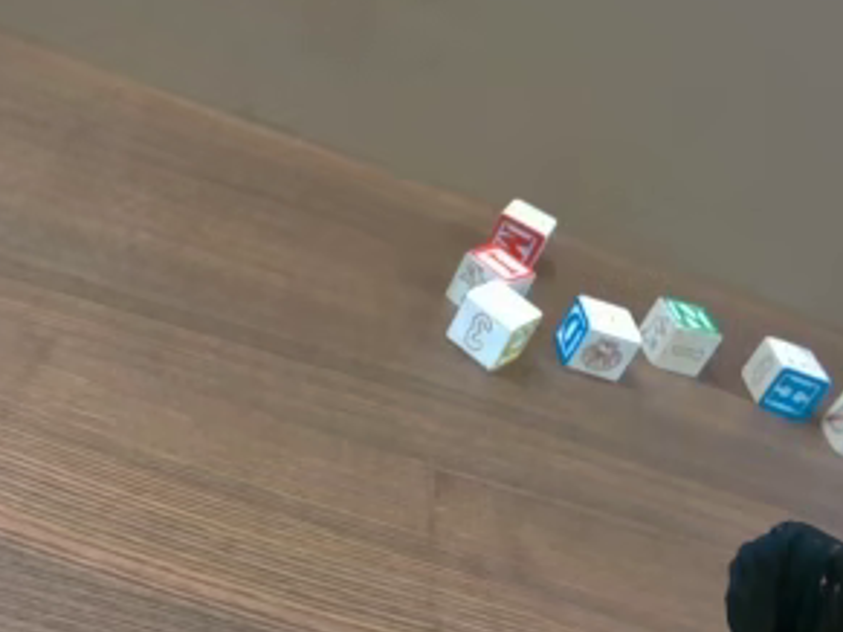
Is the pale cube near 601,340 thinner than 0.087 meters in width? Yes
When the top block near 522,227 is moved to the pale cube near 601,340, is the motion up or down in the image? down
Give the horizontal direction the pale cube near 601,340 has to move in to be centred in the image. left
